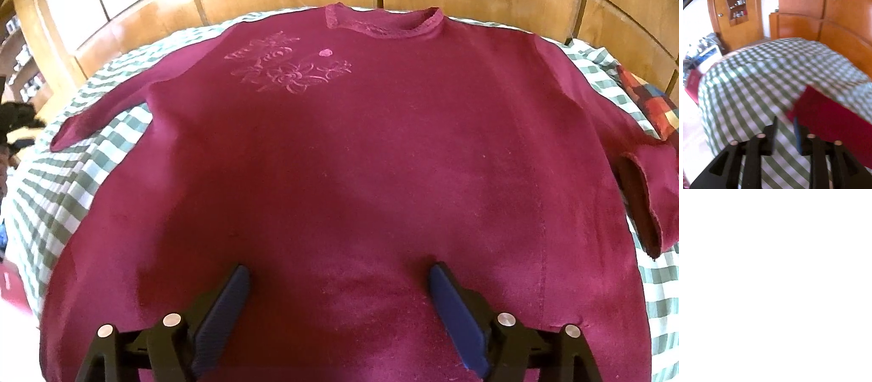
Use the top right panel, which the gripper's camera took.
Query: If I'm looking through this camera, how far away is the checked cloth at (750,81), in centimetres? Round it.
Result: Looks like 22 centimetres.
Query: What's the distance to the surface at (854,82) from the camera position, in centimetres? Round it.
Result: Looks like 20 centimetres.
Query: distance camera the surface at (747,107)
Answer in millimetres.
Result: About 180 millimetres from the camera.
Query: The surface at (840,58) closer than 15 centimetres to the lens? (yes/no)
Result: No.
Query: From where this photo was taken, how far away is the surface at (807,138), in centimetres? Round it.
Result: 7 centimetres from the camera.
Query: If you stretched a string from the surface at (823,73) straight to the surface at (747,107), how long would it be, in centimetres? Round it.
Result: Just about 21 centimetres.
